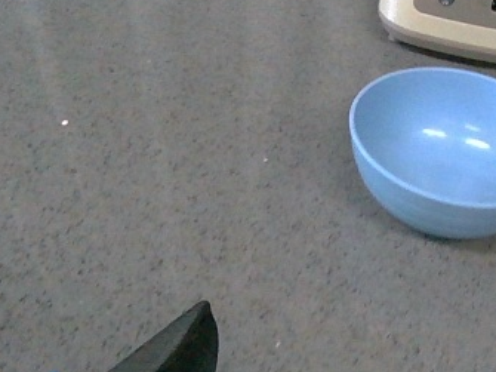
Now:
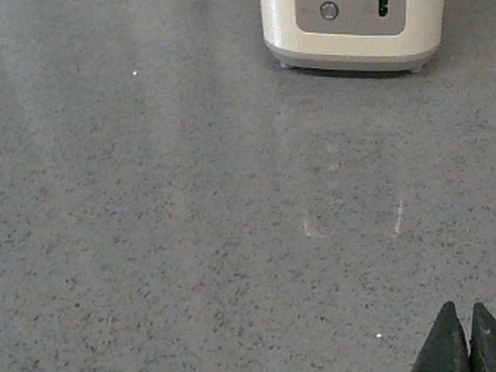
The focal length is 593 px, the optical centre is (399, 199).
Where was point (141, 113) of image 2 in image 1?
[259, 60]
